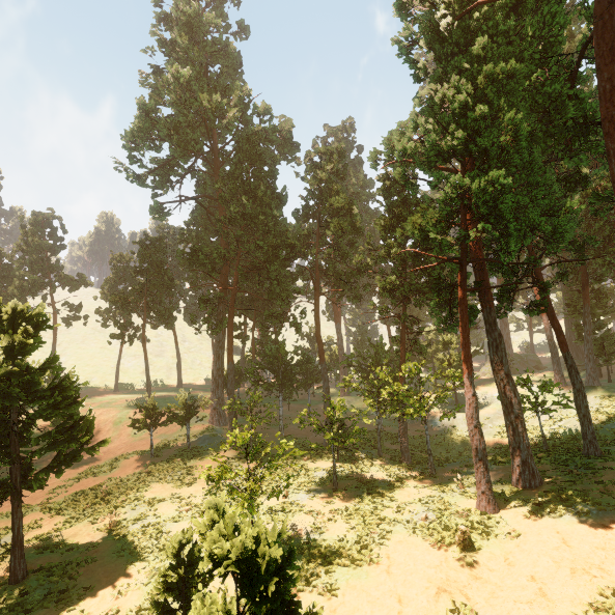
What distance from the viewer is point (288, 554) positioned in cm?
478

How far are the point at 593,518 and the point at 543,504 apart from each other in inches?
65.9

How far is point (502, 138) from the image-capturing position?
13.5 m

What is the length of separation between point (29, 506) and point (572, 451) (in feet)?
118

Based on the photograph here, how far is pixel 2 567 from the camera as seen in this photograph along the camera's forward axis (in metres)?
14.3

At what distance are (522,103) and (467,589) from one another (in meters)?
20.2

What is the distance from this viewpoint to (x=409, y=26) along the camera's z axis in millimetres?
17210

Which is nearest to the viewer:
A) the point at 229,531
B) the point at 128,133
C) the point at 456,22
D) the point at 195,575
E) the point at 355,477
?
the point at 229,531

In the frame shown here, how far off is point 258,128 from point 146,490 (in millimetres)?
31973

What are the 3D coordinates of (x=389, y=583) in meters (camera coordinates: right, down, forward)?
(2.83, 9.47, 11.19)

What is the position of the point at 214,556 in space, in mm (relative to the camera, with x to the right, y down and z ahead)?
(-1206, 3239, 4302)

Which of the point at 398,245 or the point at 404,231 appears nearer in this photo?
the point at 404,231

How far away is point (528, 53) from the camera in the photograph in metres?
14.6

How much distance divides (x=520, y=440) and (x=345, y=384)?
14.1 metres

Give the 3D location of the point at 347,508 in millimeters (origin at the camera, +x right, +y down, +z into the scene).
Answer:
(2108, 10351, 16866)

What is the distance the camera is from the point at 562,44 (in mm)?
17989

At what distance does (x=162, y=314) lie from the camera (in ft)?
156

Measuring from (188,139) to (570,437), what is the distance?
44.9 m

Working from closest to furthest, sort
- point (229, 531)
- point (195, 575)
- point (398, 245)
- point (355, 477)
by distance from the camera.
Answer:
1. point (229, 531)
2. point (195, 575)
3. point (355, 477)
4. point (398, 245)

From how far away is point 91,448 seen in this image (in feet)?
47.4

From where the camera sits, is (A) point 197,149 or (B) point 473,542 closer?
(B) point 473,542

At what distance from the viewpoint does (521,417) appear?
54.1 feet

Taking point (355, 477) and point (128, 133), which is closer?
point (355, 477)
